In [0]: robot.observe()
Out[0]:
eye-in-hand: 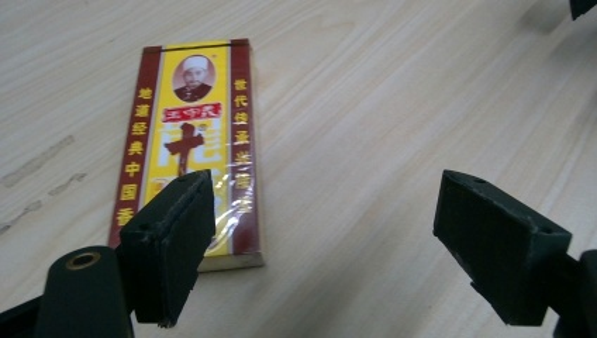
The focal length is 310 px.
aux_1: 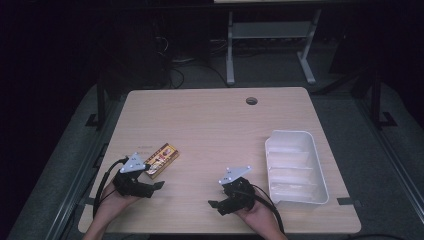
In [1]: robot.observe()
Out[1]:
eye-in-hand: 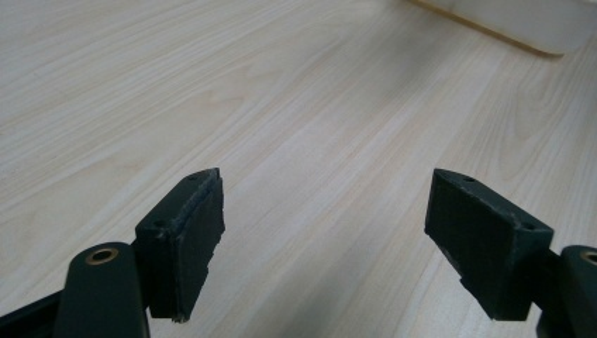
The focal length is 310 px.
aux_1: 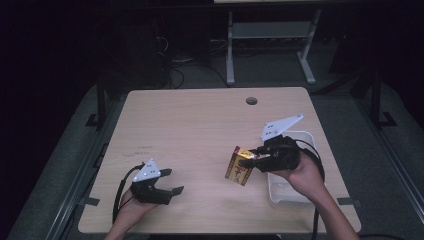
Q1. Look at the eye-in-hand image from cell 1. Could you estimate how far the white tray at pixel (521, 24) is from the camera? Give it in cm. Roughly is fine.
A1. 26 centimeters

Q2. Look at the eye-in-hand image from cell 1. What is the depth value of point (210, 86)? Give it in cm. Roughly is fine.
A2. 22 centimeters

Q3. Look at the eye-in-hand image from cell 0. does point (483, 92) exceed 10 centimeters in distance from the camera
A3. yes

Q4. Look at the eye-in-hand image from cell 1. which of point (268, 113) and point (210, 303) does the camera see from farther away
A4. point (268, 113)

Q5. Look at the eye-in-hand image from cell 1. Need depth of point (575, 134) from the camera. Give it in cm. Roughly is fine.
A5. 21 centimeters

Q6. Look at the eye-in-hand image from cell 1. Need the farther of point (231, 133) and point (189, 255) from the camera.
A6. point (231, 133)

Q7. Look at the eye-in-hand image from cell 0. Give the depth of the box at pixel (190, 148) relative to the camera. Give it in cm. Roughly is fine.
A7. 13 centimeters

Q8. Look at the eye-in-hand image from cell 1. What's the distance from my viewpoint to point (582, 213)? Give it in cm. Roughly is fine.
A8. 18 centimeters

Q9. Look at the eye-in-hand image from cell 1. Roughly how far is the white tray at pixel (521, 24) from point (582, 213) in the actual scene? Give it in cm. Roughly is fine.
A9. 17 centimeters

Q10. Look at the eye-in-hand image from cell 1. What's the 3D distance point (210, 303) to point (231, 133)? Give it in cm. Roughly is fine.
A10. 10 centimeters

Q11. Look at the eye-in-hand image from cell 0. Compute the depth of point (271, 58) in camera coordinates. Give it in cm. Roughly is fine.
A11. 20 centimeters

